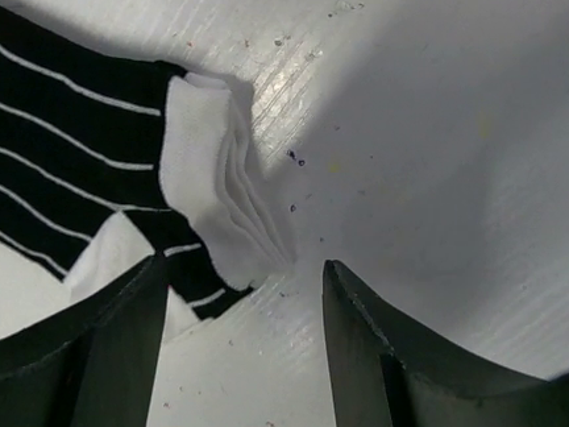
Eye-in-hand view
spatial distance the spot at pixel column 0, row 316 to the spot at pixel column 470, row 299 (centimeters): 19
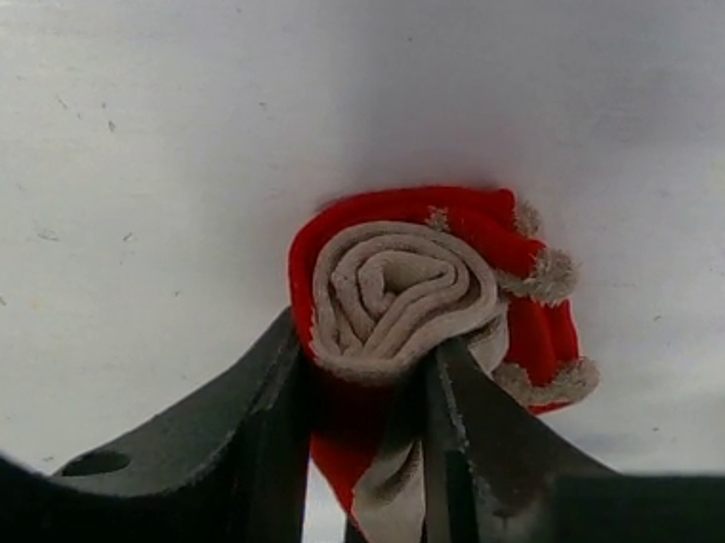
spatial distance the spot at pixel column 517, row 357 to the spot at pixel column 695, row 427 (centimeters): 12
